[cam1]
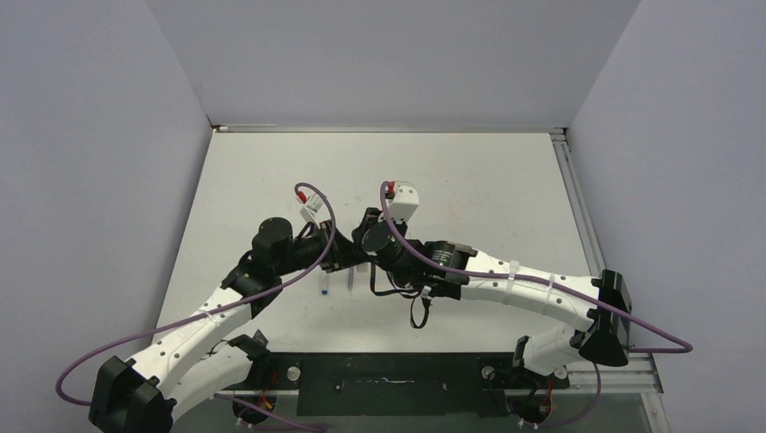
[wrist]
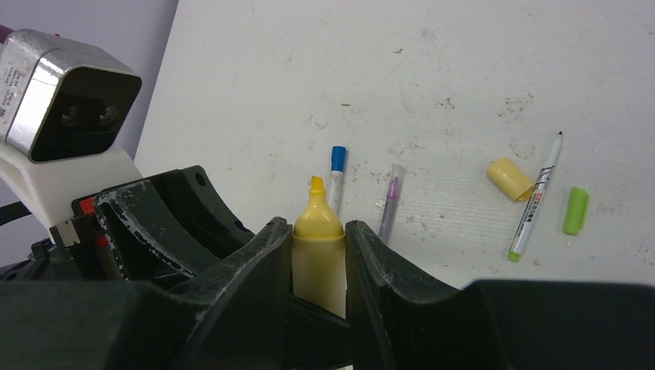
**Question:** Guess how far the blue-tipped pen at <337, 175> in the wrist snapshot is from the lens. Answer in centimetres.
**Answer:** 40.4

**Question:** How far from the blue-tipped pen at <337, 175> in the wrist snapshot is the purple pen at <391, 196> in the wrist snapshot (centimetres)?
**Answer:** 7.0

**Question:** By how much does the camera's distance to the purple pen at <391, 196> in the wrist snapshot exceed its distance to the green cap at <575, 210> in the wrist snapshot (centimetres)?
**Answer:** 7.4

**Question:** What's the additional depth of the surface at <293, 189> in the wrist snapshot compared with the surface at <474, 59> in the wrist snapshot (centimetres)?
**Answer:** 6.7

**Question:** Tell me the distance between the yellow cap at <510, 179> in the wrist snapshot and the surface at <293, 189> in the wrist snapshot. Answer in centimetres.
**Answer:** 25.1

